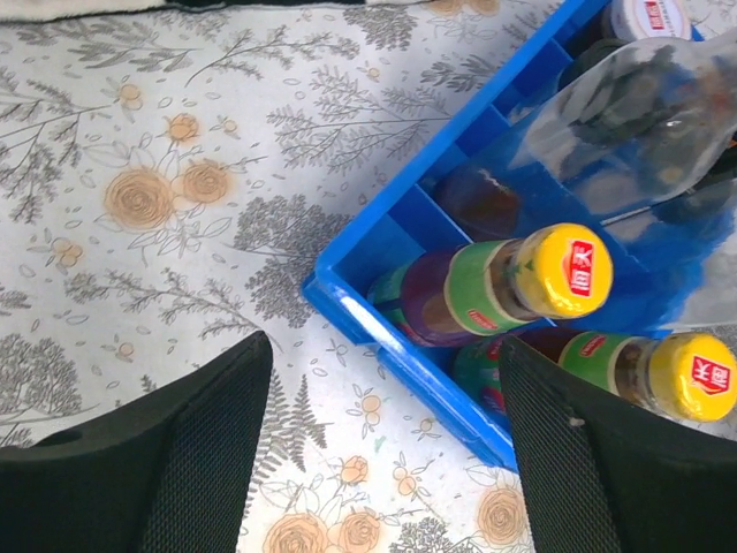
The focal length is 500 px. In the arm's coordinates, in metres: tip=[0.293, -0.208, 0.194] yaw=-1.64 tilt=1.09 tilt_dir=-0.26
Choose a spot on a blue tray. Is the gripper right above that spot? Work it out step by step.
Blue tray: pixel (400, 227)
Where the gripper would land: (293, 359)
Offset right in the picture: about 0.067 m
Offset up in the picture: about 0.091 m
Picture right, in the arm's axes = (cos(yaw), sin(yaw)) = (cos(-1.64), sin(-1.64)) = (-0.069, -0.998)
Picture up, in the arm's axes = (-sin(yaw), cos(yaw)) = (0.998, -0.069)
Move = offset right * picture right + offset up * picture up = 0.067 * (-0.069, -0.998) + 0.091 * (0.998, -0.069) = (0.086, -0.073) m
Goal = tip + move = (0.293, -0.208) + (0.086, -0.073) = (0.379, -0.281) m
Distance to move = sqrt(0.086^2 + (-0.073)^2) = 0.113 m
Lined up (within 0.02 m)? 0.113 >= 0.02, so no
